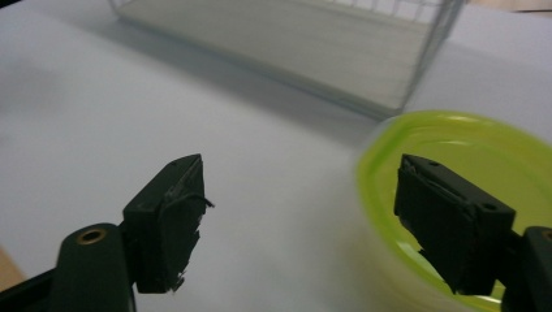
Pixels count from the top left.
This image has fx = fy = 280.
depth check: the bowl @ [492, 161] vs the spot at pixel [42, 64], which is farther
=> My answer is the spot at pixel [42, 64].
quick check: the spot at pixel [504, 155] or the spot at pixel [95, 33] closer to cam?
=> The nearer one is the spot at pixel [504, 155].
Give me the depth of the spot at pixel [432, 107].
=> Close to 0.252 m.
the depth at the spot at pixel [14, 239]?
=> Estimated at 0.200 m.
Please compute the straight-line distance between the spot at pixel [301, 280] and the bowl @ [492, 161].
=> Looks like 0.161 m.
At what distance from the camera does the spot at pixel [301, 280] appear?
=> I'd estimate 0.170 m.
